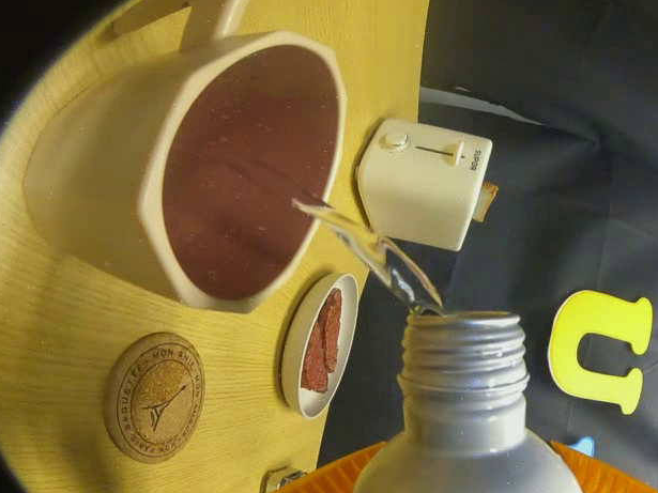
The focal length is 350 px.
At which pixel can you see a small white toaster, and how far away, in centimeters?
(424, 181), 40.6 centimeters

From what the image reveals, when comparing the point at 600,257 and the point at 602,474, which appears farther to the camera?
the point at 600,257

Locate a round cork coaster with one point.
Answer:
[154, 397]

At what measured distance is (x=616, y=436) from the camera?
0.489 metres

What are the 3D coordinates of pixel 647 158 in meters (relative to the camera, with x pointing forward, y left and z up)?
(0.729, -0.917, 0.389)

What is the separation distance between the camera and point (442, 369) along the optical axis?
7.4 centimetres

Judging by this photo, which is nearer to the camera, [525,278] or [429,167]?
[429,167]

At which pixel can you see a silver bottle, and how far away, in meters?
(467, 491), 0.057 meters

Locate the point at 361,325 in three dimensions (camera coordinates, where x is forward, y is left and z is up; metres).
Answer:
(0.694, -0.062, -0.182)

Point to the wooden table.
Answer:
[49, 318]

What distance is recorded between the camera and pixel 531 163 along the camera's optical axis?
808 mm

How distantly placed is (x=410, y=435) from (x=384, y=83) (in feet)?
1.744

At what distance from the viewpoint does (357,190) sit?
0.507 m

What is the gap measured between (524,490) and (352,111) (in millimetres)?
441

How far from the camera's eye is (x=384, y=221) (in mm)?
518

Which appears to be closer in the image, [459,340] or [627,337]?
[459,340]

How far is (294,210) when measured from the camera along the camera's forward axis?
0.123 m

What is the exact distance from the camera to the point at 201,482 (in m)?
0.208

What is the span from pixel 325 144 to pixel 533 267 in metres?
0.733

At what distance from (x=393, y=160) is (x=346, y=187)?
0.075 metres

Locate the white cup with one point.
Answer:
[198, 169]

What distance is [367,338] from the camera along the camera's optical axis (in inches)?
26.89

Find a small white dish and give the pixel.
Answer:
(319, 344)
